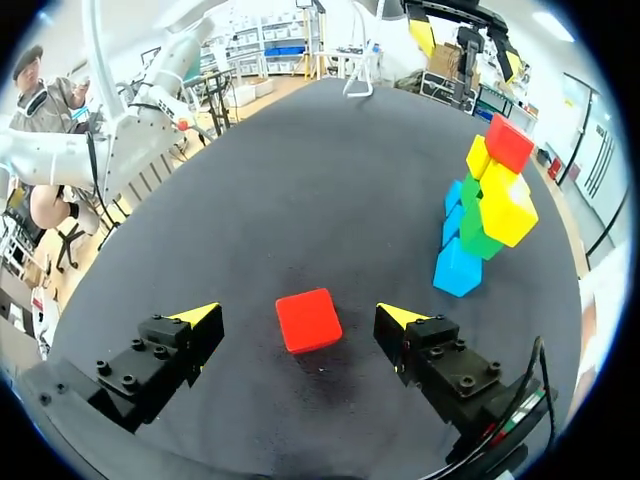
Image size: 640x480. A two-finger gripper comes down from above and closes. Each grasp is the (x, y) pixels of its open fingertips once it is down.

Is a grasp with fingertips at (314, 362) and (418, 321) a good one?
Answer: No

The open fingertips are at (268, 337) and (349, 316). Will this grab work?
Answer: Yes

